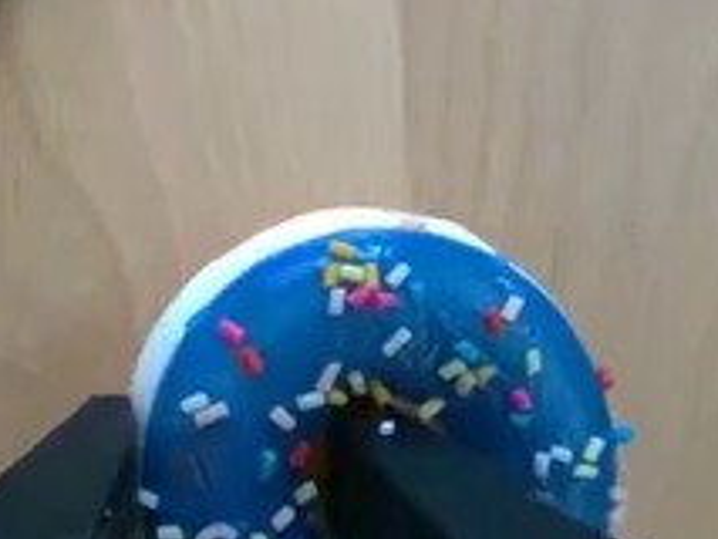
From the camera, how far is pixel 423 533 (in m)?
0.078

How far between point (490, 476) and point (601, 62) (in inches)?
2.44

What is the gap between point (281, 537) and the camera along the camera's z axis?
0.096 meters

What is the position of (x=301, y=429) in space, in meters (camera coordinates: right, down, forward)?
(-0.005, 0.014, 0.096)

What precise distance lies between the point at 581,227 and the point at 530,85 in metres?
0.017

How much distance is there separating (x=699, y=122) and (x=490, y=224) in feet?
0.093

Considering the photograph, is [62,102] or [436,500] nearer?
[436,500]

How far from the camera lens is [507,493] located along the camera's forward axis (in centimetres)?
8.6

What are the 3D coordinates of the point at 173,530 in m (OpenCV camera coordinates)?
(-0.016, 0.023, 0.094)

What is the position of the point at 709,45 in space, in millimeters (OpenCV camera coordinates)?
(39, -26, 138)

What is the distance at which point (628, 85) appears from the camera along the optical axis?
134 mm

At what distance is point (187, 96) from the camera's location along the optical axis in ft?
0.380

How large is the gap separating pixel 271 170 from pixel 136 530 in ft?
0.140

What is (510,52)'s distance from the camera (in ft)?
0.423

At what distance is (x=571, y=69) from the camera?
13.2 cm

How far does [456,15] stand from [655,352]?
0.045m

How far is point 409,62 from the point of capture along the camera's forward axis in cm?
12.5

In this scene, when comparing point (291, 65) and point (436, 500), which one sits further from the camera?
point (291, 65)

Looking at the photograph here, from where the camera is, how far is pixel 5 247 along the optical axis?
109 millimetres
